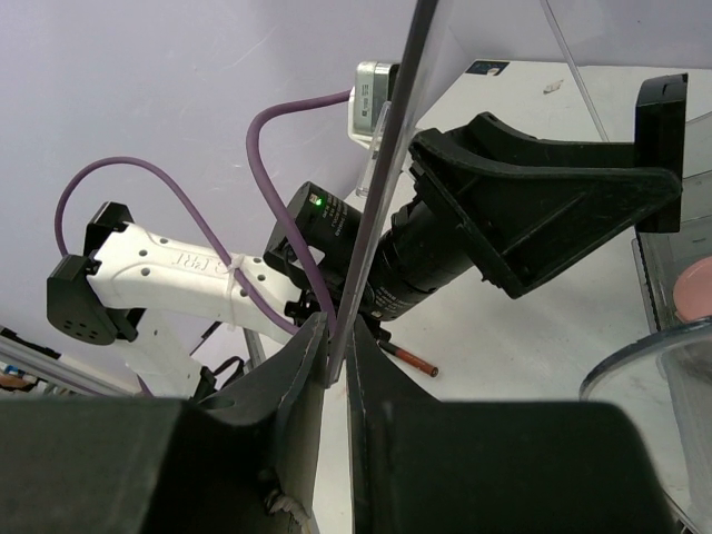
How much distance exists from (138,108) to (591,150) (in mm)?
737

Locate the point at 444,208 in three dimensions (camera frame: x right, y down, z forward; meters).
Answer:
(0.047, -0.035, 0.233)

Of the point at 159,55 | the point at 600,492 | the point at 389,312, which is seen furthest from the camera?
the point at 159,55

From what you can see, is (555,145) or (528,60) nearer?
(555,145)

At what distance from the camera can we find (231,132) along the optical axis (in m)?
0.814

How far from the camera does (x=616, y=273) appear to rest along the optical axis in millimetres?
438

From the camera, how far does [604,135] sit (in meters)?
0.548

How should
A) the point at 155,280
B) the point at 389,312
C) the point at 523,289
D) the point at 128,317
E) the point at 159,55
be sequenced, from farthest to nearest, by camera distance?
1. the point at 159,55
2. the point at 128,317
3. the point at 155,280
4. the point at 389,312
5. the point at 523,289

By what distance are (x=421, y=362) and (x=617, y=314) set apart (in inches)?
8.43

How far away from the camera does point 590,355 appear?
1.341ft

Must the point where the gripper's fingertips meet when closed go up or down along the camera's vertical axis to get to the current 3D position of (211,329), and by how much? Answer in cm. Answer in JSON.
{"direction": "down", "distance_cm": 11.0}

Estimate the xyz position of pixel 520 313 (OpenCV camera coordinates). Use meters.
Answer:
(0.183, 0.044, 0.487)

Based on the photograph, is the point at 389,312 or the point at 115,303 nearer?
the point at 389,312

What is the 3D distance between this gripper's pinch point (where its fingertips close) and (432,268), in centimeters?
14.7

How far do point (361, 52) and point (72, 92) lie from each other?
1.655ft

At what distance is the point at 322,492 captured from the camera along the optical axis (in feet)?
1.711

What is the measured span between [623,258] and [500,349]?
0.156 m

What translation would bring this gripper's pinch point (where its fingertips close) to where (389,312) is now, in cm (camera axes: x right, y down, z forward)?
(3.1, 1.2, 17.6)

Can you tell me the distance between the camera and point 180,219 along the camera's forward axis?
2.784ft

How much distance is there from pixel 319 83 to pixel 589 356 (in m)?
0.678

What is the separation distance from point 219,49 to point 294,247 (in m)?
0.627

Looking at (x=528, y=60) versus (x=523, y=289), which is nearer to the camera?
(x=523, y=289)

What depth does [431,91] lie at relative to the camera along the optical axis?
3.015 ft

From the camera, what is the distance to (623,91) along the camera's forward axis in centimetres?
57.4

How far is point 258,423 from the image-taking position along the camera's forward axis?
0.064 metres

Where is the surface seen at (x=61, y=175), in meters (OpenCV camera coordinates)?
(-0.506, -0.169, 0.739)

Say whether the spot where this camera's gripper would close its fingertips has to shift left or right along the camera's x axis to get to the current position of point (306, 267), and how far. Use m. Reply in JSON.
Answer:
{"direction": "left", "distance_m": 0.026}
